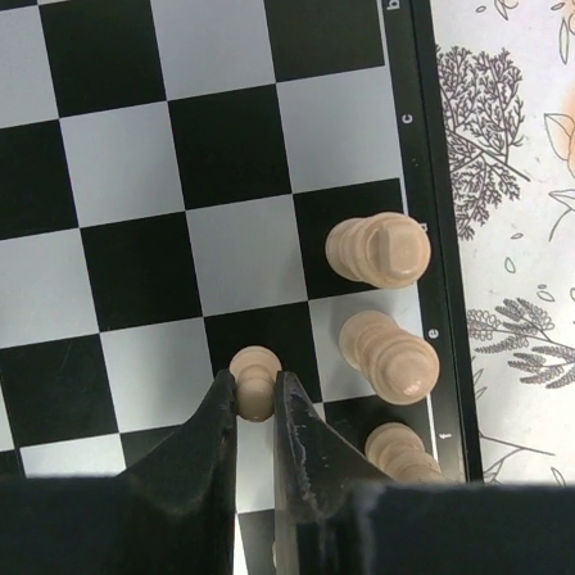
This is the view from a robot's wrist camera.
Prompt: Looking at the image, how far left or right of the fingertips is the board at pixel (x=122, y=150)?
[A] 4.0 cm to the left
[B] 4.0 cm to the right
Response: [A] 4.0 cm to the left

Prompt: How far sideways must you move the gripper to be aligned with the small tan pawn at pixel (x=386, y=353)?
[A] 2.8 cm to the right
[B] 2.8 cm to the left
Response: [A] 2.8 cm to the right

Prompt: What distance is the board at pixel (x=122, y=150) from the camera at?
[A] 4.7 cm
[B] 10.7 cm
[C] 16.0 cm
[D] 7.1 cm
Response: [C] 16.0 cm

